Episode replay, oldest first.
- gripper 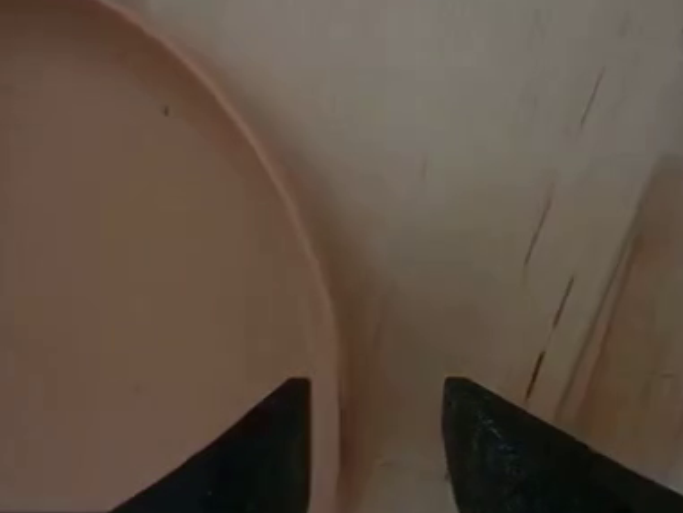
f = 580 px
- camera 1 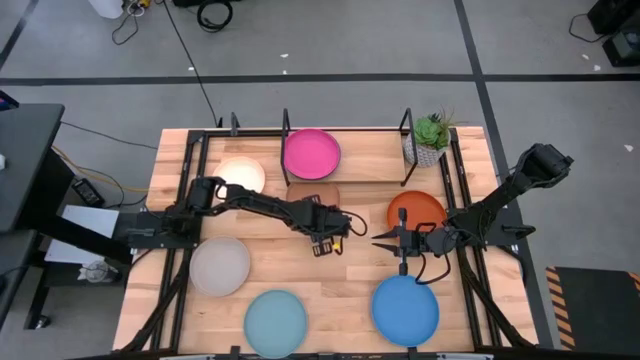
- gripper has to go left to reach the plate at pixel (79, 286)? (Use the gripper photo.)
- yes
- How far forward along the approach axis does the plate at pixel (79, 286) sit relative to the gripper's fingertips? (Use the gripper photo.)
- about 2.6 cm
